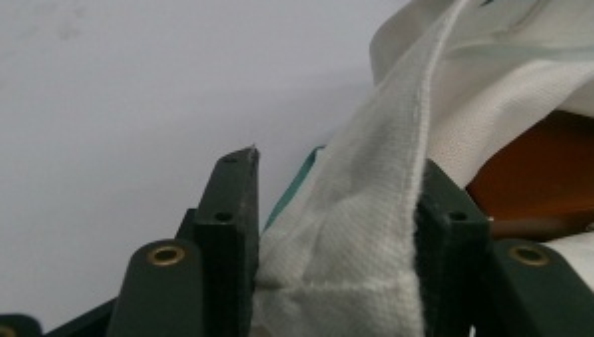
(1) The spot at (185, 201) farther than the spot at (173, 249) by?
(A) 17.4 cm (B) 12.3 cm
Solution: B
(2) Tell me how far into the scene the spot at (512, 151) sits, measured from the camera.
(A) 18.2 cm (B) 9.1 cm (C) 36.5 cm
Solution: A
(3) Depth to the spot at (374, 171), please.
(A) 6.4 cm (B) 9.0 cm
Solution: B
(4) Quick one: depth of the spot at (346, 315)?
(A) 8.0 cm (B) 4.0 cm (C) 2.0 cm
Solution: A
